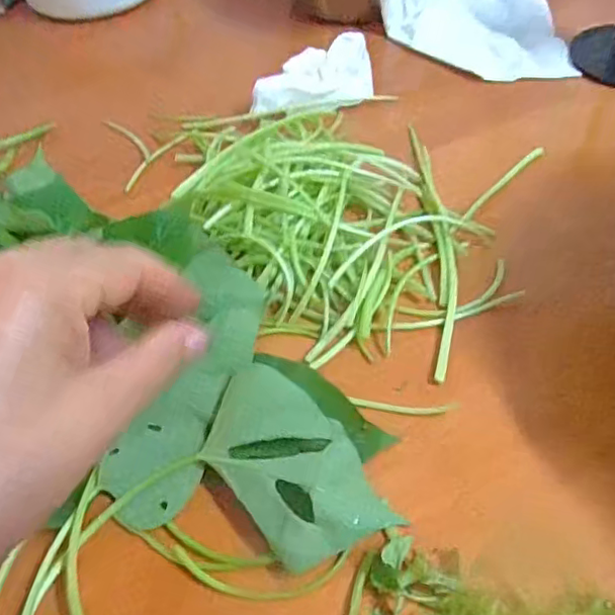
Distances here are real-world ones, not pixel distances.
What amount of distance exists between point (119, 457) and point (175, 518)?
0.124 feet

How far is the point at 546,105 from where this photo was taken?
457mm

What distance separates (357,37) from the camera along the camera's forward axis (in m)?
0.469

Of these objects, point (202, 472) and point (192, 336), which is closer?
point (192, 336)

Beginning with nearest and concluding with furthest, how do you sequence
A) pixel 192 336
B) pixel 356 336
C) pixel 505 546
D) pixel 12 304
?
1. pixel 12 304
2. pixel 192 336
3. pixel 505 546
4. pixel 356 336

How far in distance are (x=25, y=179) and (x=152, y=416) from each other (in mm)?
170

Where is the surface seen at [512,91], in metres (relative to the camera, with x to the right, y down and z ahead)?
(0.160, -0.168, 0.473)

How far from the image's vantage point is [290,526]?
0.816 feet

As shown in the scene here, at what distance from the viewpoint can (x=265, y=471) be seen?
261 mm

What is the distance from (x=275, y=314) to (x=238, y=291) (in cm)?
3.7

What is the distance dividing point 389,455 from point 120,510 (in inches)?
4.83

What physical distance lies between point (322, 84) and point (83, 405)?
14.10 inches

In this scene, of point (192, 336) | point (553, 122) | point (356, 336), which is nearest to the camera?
point (192, 336)

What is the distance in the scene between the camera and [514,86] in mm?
476

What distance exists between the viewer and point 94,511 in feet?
0.874

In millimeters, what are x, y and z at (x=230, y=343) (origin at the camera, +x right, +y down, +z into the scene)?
(-38, 17, 296)

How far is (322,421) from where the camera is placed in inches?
10.76

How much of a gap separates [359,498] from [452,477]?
0.046 metres

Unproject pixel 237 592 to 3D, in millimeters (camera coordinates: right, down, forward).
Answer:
(-29, 117, 249)

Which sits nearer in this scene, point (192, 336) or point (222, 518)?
point (192, 336)

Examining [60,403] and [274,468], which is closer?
[60,403]

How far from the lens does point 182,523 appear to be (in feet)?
0.876

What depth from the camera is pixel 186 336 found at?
223 mm
